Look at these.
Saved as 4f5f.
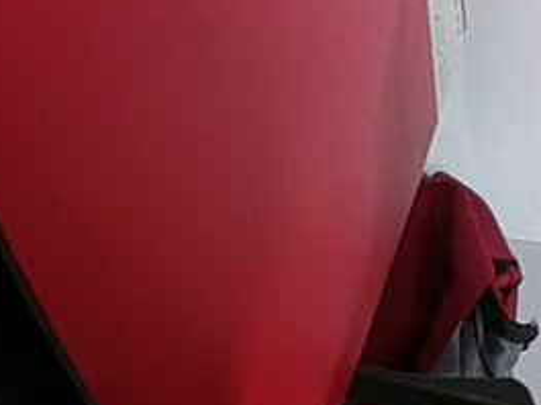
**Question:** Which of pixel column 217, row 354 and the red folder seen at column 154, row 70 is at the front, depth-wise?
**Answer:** red folder seen at column 154, row 70

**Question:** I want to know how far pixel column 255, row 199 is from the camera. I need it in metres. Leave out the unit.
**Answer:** 0.11

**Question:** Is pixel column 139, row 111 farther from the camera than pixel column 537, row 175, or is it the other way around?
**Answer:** pixel column 537, row 175

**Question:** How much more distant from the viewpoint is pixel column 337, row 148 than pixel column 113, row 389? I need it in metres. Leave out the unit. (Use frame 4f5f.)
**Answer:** 0.07

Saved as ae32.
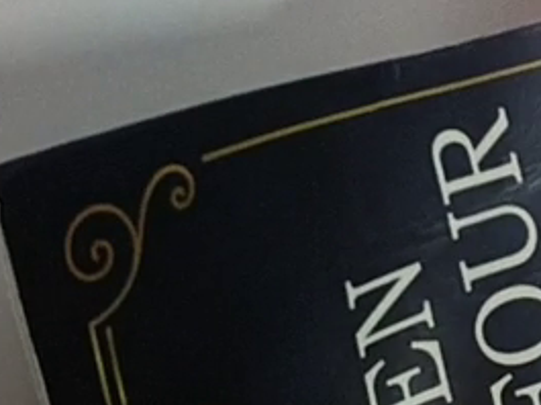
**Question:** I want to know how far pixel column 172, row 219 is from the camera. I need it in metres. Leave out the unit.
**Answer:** 0.08

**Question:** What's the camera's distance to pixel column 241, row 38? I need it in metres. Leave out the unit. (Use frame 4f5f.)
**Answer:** 0.09

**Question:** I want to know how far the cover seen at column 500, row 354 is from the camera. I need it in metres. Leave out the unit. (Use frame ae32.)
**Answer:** 0.09

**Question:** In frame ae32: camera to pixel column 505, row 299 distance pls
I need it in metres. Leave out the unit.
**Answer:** 0.09

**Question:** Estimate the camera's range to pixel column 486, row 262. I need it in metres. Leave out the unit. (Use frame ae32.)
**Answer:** 0.09

